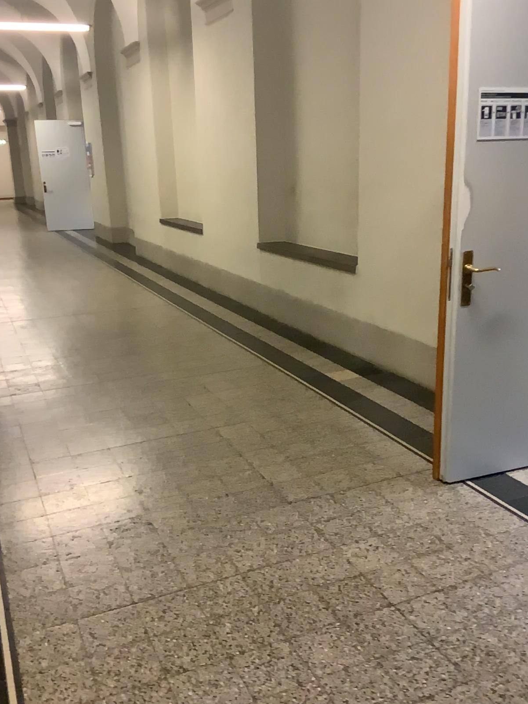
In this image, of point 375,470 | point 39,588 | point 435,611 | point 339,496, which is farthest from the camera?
point 375,470

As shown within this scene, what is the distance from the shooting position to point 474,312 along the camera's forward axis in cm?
305

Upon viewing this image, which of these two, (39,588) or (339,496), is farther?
(339,496)

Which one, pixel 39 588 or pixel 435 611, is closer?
pixel 435 611

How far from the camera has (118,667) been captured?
2140 millimetres

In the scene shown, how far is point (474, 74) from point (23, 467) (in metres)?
2.75

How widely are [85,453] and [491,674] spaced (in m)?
2.31

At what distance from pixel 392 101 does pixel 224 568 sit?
3.24 metres

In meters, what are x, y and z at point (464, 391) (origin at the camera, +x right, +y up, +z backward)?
(0.90, -0.17, -3.13)

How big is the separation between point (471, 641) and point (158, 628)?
3.30ft

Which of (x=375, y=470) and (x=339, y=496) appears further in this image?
(x=375, y=470)

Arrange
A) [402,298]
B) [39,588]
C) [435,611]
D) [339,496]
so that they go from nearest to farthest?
[435,611] → [39,588] → [339,496] → [402,298]

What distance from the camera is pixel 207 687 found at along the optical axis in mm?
2057

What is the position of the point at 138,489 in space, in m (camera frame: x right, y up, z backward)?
(-0.59, -0.65, -3.29)

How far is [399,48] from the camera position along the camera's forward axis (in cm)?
437

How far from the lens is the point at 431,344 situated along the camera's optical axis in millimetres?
4389

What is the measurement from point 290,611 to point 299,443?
4.73ft

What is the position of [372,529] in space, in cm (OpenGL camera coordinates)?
(45, -73, -289)

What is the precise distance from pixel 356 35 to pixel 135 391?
2.90 m

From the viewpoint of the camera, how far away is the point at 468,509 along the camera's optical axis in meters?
3.02

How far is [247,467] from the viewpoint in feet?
11.5

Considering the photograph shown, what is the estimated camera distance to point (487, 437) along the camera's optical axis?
330cm

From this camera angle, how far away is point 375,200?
4.88m
